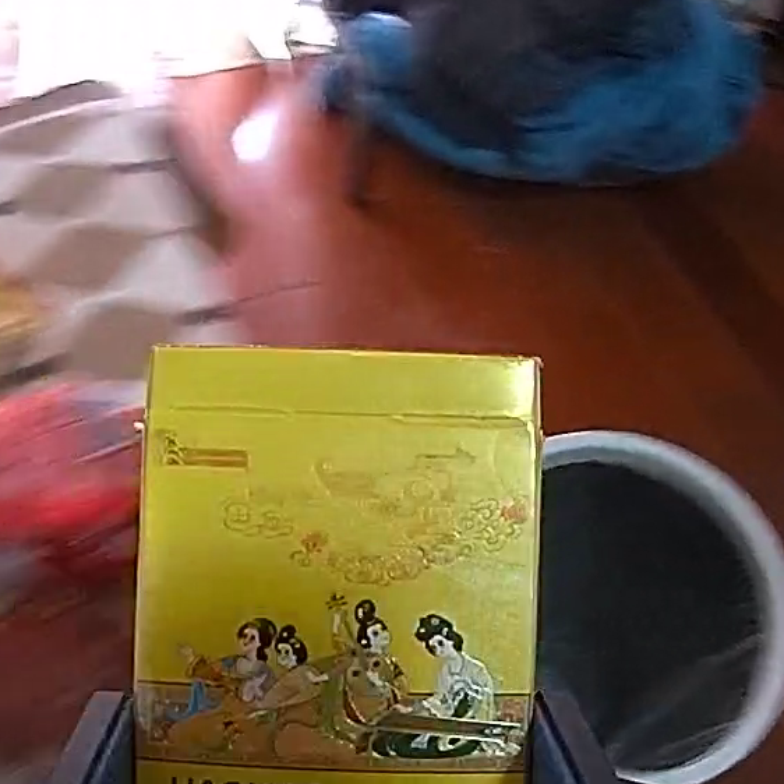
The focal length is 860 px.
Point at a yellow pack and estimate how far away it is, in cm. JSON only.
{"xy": [341, 511], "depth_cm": 11.2}
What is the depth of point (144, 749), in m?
0.108
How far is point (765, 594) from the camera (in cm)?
52.6
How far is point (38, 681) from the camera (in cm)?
28.1
